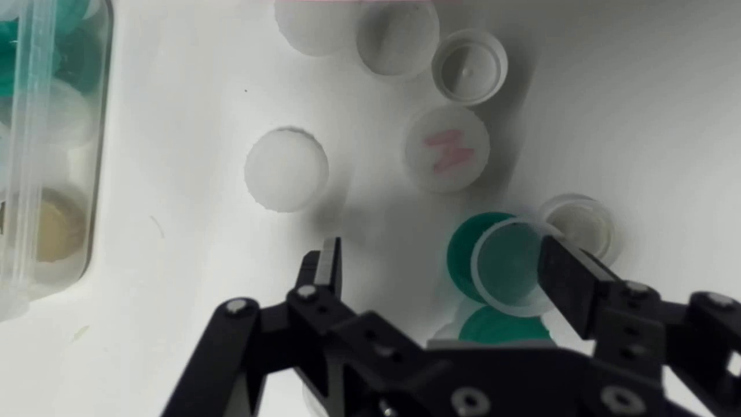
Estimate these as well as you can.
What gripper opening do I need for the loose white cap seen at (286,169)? 40 mm.
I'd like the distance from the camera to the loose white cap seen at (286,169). 188 mm.
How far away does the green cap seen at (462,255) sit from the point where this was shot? 178 mm.
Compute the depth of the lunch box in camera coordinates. 174 mm.
